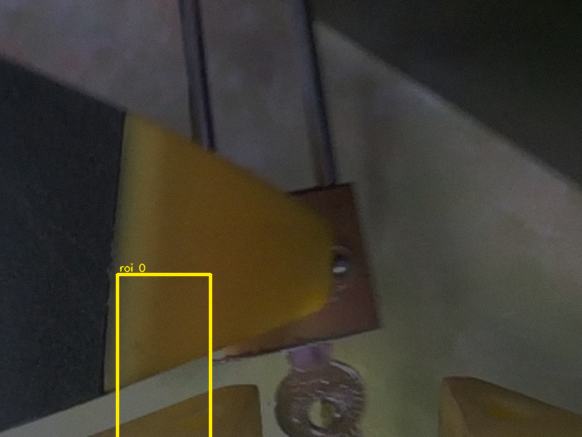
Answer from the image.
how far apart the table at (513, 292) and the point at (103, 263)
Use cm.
roughly 8.4 centimetres
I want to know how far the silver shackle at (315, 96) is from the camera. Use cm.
roughly 11.4 centimetres
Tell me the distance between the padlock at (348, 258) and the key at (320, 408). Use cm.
roughly 2.6 centimetres
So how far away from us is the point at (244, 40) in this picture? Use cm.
roughly 19.9 centimetres
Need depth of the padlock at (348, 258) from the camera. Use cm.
roughly 10.7 centimetres
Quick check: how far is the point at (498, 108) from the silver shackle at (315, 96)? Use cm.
roughly 4.0 centimetres
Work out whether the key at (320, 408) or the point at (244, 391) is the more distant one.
the key at (320, 408)
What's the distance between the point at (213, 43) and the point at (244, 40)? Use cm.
roughly 1.3 centimetres
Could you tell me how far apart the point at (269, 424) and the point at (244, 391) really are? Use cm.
roughly 6.2 centimetres
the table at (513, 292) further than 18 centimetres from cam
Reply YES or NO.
NO
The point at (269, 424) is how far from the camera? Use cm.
roughly 14.7 centimetres
